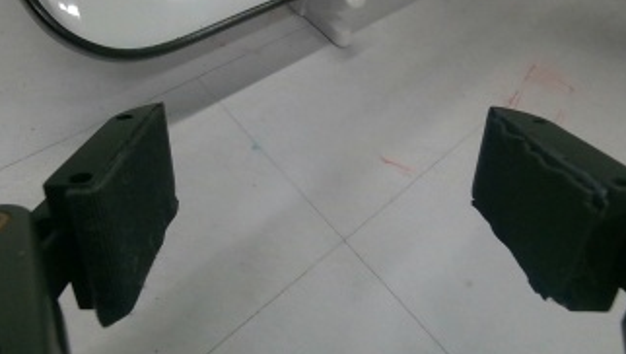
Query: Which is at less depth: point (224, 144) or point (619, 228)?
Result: Point (619, 228)
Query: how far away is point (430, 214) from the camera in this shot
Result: Roughly 16.6 cm
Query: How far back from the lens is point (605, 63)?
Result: Roughly 24.2 cm
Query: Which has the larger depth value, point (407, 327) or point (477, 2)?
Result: Point (477, 2)
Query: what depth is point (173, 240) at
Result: Roughly 14.0 cm
